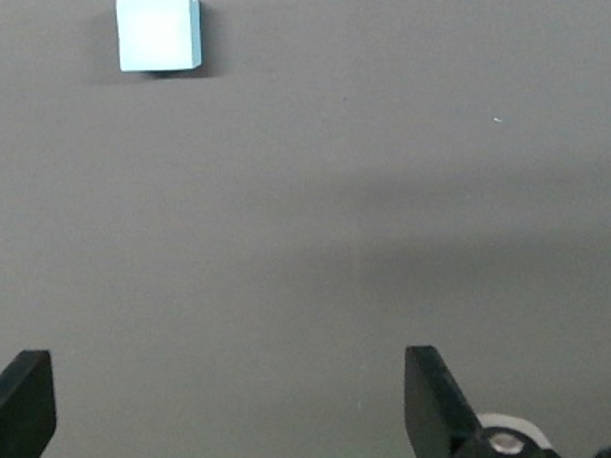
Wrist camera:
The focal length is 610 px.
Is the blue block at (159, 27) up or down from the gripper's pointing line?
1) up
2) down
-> 1) up
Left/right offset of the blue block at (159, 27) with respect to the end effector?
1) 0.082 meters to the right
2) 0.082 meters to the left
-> 2) 0.082 meters to the left
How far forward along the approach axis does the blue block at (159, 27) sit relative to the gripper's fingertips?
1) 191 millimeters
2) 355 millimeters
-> 2) 355 millimeters
